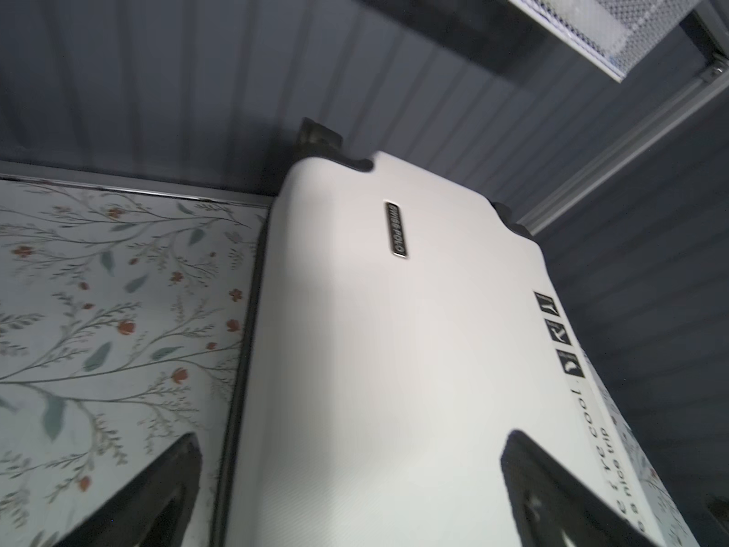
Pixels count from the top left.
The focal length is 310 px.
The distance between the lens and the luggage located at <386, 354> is 0.194 meters.
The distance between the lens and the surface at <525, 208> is 0.817 meters.
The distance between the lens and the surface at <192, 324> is 0.348 meters.
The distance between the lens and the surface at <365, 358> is 0.186 meters.
